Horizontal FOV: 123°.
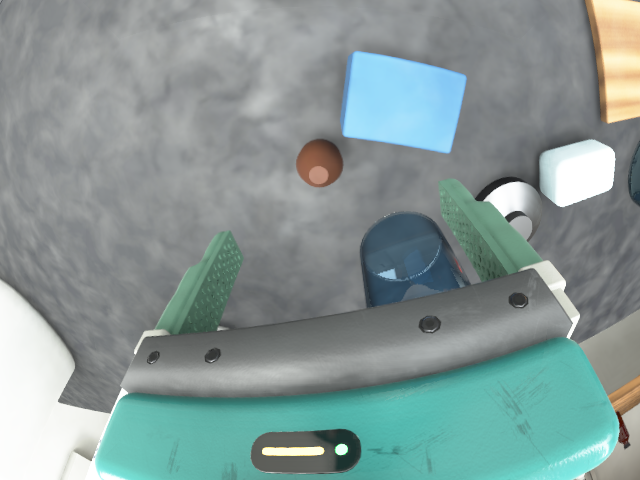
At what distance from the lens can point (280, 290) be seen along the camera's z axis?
1.122 ft

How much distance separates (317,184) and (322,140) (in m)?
0.041

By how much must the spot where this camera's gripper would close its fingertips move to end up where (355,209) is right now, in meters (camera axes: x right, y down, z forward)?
(0.026, -0.020, 0.130)

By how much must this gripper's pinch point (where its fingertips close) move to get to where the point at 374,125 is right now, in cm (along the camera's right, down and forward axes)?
(2.9, -6.7, 3.4)

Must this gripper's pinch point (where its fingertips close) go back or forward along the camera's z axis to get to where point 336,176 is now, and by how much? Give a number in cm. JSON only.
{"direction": "forward", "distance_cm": 7.1}

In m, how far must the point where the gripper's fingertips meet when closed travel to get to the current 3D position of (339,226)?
0.141

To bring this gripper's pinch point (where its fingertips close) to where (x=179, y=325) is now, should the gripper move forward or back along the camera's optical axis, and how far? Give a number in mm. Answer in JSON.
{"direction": "back", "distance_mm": 53}

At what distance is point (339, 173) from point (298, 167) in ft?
0.106

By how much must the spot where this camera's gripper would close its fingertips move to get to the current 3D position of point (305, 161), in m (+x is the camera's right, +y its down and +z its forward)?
(-0.018, -0.049, 0.063)

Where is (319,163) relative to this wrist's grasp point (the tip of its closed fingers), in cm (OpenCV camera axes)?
(-0.8, -4.6, 5.8)

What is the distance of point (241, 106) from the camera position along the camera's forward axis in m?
0.231

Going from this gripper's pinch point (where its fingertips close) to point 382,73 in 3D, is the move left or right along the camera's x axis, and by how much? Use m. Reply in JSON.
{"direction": "right", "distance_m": 0.032}

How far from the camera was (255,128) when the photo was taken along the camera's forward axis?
0.794 ft

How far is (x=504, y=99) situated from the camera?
0.214 meters

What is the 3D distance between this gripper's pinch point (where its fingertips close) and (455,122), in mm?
116

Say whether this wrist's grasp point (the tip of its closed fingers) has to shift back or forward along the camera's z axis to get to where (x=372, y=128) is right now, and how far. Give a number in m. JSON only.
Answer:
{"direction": "forward", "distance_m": 0.035}

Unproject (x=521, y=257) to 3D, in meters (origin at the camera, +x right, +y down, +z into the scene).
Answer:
(0.063, 0.005, 0.078)

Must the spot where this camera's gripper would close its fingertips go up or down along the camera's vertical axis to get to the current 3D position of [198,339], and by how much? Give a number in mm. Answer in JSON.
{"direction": "down", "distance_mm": 36}

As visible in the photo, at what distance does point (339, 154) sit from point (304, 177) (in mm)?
34

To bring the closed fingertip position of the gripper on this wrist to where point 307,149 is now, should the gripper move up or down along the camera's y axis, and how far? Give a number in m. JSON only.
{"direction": "up", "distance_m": 0.060}
